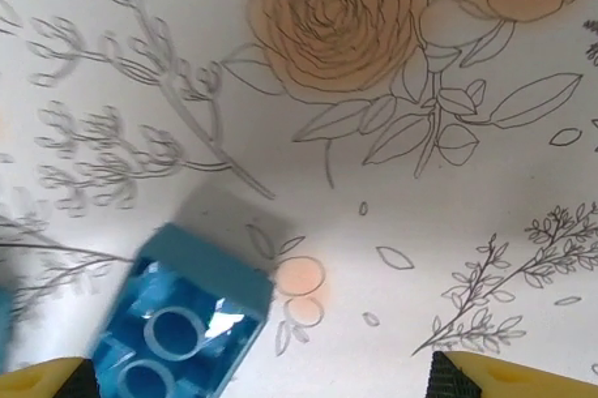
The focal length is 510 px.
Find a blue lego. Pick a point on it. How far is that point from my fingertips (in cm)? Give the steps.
Where the fingertips would meet: pixel (263, 377), depth ≈ 9.3 cm
Blue lego: pixel (188, 315), depth ≈ 11.4 cm
Forward = object depth − fingertip depth = 11.4 − 9.3 = 2.1 cm
Right of the fingertips ≈ -1.6 cm
Down from the fingertips ≈ -0.6 cm
Distance = √(forward² + right² + down²) = √(2.1² + (-1.6)² + (-0.6)²) = 2.7 cm
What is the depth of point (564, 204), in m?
0.117
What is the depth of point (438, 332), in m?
0.129
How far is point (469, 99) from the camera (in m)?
0.115
